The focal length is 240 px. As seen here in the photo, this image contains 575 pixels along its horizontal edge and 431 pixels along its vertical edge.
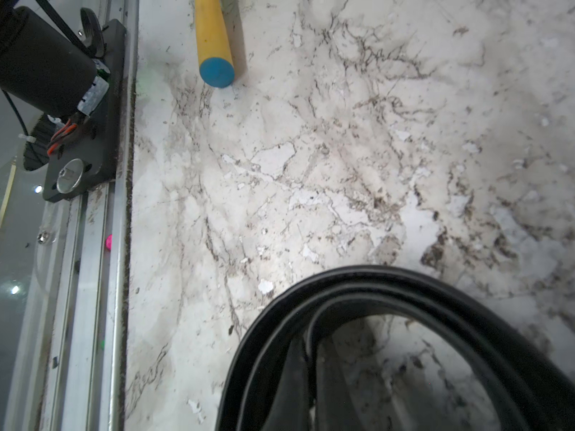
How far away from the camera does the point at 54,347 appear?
0.174 m

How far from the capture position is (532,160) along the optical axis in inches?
4.04

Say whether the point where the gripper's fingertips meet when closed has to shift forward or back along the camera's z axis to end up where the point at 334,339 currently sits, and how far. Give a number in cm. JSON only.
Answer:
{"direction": "forward", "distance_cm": 1.8}

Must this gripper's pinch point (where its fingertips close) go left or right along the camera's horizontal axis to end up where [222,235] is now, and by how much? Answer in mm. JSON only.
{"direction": "left", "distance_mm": 48}

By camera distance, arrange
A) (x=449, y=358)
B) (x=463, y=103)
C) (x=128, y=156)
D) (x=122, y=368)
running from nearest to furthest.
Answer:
(x=449, y=358) < (x=463, y=103) < (x=122, y=368) < (x=128, y=156)

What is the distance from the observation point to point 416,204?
4.60 inches

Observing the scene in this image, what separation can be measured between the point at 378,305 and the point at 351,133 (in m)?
0.091

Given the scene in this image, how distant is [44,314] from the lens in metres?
0.185

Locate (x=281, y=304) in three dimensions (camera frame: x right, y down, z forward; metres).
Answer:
(-0.002, 0.039, 0.116)

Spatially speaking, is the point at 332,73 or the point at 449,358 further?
the point at 332,73

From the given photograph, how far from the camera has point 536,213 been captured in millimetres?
97

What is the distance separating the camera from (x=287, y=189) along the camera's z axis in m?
0.148

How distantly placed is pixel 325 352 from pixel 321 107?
133 millimetres

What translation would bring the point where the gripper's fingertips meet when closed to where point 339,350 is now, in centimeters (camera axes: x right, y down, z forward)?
(1.7, 0.9, 1.6)

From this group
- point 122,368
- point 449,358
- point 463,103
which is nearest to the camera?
point 449,358

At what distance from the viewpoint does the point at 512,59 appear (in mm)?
119

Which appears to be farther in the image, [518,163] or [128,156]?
[128,156]

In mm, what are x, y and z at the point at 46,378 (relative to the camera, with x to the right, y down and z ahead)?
(-156, 98, 169)

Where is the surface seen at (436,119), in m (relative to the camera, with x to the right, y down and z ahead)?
(0.081, -0.049, 0.125)

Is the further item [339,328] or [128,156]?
[128,156]

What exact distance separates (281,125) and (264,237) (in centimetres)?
7.3

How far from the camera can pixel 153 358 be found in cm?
14.9

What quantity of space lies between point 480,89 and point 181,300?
204 millimetres

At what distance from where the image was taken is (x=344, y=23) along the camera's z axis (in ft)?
0.562

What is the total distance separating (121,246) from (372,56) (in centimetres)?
21.4

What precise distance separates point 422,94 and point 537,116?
54 millimetres

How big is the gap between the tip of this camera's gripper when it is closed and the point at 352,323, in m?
0.029
